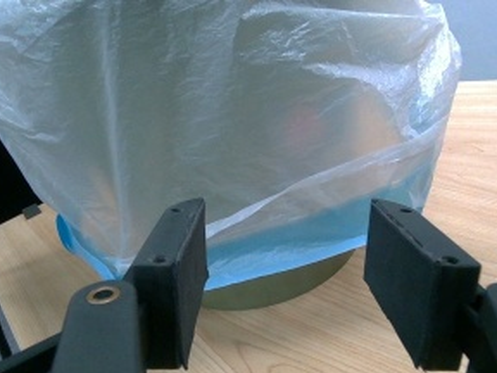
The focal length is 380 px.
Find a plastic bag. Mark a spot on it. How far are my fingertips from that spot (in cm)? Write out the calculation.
Where the fingertips would meet: pixel (284, 228), depth ~ 11.2 cm
Plastic bag: pixel (264, 107), depth ~ 17.1 cm
Forward = object depth - fingertip depth = 17.1 - 11.2 = 5.9 cm
Right of the fingertips ~ -0.4 cm
Down from the fingertips ~ -5.1 cm
Straight-line distance = sqrt(forward**2 + right**2 + down**2) = sqrt(5.9**2 + (-0.4)**2 + (-5.1)**2) = 7.8 cm
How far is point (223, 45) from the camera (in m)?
0.158
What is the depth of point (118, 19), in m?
0.152
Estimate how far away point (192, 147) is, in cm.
17.8
